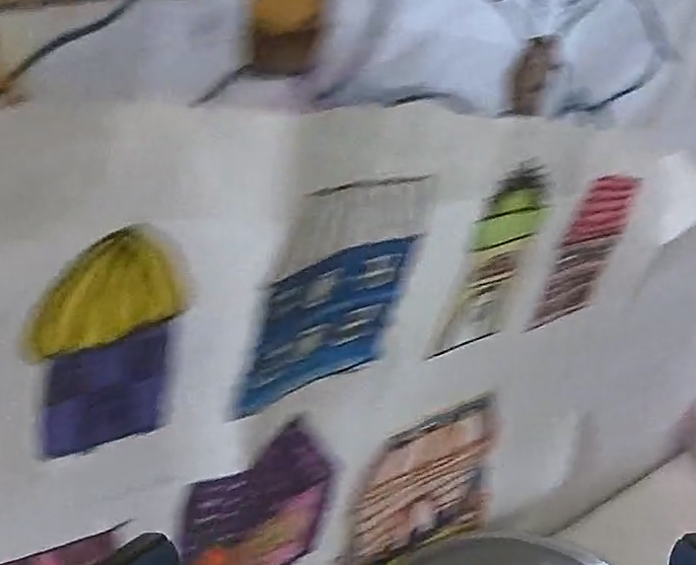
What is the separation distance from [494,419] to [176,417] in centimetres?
14.5

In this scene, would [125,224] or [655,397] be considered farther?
[655,397]

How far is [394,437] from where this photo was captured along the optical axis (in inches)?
9.74

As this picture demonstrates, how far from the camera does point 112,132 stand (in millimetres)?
140

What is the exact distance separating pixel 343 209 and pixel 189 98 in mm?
53

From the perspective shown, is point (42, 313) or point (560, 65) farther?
point (560, 65)

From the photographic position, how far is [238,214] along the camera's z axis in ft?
0.544

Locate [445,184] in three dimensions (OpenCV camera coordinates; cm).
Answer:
(2.6, -2.7, 20.5)

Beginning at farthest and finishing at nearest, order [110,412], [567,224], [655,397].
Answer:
[655,397]
[567,224]
[110,412]

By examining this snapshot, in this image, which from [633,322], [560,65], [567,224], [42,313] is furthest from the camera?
[633,322]

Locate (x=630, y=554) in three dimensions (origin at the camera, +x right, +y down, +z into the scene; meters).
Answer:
(0.150, 0.144, 0.367)

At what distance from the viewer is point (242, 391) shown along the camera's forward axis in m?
0.190

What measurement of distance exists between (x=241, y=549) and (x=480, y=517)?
0.128m

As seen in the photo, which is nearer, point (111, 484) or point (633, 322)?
point (111, 484)

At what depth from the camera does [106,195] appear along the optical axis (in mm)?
145

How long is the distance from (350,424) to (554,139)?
0.108 metres

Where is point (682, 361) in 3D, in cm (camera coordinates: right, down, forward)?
(18.4, 4.1, 38.9)

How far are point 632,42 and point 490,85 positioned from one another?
6.5 cm

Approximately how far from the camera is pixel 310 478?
22.9cm

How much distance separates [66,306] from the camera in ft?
0.491

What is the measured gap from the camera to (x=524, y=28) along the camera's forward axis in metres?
0.195

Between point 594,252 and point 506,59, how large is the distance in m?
0.102

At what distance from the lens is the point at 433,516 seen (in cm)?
28.6
